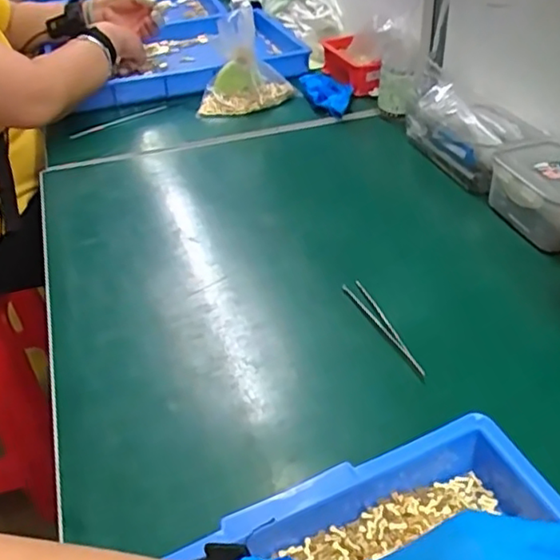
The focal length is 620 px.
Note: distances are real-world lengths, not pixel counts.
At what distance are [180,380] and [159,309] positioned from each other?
3.68 inches

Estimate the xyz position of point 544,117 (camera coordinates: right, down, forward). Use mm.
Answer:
(323, -199, 738)

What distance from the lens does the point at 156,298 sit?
598mm

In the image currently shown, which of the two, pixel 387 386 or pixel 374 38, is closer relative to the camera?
pixel 387 386

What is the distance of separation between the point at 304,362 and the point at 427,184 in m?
0.356

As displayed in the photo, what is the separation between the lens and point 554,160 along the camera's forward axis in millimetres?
653

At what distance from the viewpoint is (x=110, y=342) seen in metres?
0.556

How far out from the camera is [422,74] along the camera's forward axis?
0.803 metres

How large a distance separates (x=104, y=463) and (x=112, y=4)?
88.1cm

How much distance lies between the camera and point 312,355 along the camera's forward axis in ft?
1.740

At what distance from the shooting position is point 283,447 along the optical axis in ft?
1.521

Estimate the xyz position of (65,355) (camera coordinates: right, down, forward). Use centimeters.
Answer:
(-18.5, 6.5, 53.7)

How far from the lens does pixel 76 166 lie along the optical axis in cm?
80.8

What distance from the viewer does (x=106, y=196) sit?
768mm

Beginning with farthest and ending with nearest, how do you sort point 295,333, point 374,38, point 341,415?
point 374,38 > point 295,333 > point 341,415

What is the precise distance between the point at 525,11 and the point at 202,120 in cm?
46.3

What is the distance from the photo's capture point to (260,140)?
86.0 centimetres

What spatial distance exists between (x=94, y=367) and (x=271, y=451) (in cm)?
17.5

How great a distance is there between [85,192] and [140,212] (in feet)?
0.349

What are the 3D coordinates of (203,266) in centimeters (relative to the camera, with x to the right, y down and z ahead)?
(-7.9, -1.5, 63.9)

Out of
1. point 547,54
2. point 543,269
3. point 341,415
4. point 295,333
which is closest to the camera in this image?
point 341,415

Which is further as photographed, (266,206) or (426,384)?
(266,206)

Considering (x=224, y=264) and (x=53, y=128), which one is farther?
(x=53, y=128)
